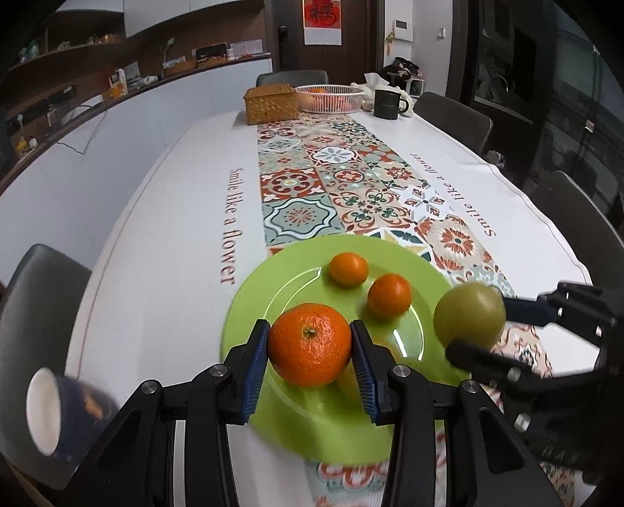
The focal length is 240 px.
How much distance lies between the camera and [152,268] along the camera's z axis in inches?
10.50

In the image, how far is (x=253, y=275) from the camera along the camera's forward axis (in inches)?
8.89

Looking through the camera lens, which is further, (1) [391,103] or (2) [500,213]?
(1) [391,103]

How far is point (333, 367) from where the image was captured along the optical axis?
0.323 ft

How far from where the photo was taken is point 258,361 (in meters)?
0.092

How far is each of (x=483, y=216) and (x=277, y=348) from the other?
1.283 feet

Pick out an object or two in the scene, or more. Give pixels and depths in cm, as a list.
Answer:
- orange [310,343]: 9.8 cm
- tabletop [168,250]: 28.7 cm
- green plate [250,296]: 21.3 cm

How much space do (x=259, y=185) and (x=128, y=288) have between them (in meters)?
0.256

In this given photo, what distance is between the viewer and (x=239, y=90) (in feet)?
4.222

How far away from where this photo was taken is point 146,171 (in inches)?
44.41

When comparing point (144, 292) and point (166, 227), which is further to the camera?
point (166, 227)

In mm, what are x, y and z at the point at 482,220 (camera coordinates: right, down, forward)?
(279, -72, 310)

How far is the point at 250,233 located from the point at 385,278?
18.2 cm

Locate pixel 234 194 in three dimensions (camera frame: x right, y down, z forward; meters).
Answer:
(-0.121, -0.115, 0.363)

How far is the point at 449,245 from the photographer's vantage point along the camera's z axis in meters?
0.274

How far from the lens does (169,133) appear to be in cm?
136.1

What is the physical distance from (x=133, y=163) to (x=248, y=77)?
0.941 meters

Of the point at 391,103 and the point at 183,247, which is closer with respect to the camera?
the point at 183,247
